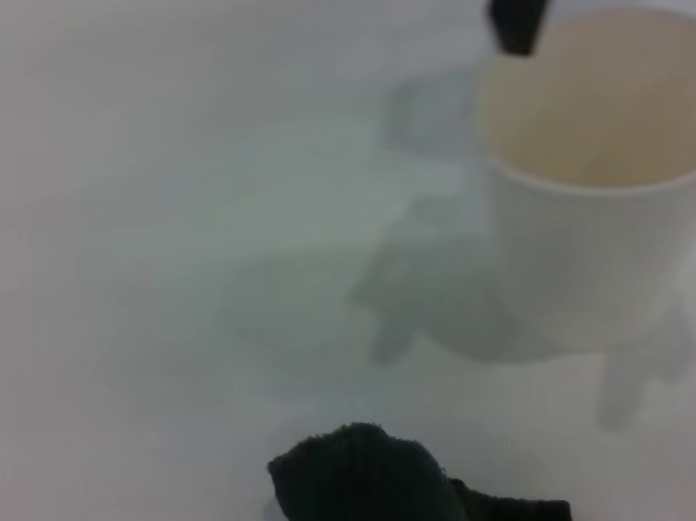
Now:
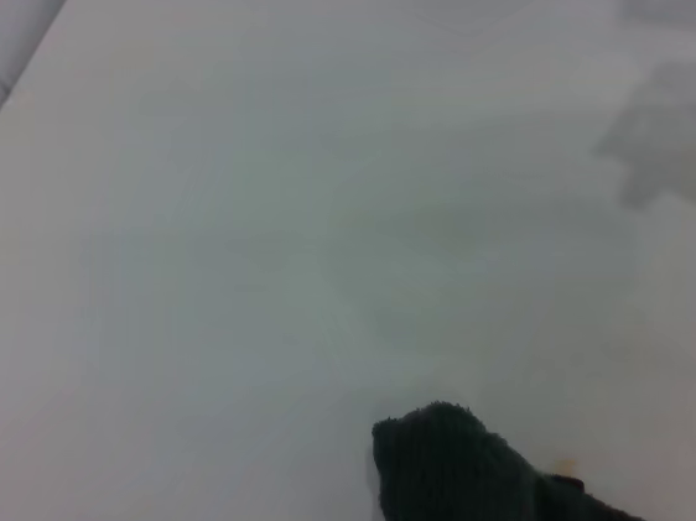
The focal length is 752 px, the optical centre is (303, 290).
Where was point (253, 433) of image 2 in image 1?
out of view
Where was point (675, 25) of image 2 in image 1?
[438, 147]
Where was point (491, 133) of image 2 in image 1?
[261, 270]
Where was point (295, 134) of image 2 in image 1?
[60, 276]
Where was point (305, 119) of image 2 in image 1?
[72, 258]
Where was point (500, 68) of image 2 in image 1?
[272, 197]
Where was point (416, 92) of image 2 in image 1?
[188, 225]
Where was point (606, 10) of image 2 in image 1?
[373, 132]
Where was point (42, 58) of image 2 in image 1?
out of view
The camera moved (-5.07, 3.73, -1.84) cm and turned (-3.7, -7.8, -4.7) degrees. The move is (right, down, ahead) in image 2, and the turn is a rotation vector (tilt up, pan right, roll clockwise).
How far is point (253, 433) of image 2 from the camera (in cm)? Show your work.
Match in image 1: out of view, so can't triangulate
Estimated depth: about 25.5 cm
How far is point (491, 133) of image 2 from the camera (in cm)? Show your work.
Match in image 1: (261, 270)
Lens distortion: small
Corrected for the turn = (261, 270) rotated by (3.7, 7.8, 4.7) degrees = (367, 222)
Parallax in x = 367 - 491 = -124 px
Pixels from centre = 367 - 303 = 64 px
Depth = (focal length * move right - pixels from centre * move ahead) / parallax = (752 * (-5.07) - 64 * (-1.84)) / (-124) = (-3812.64 - (-117.76)) / (-124) = -3694.88 / (-124) = 29.8 cm
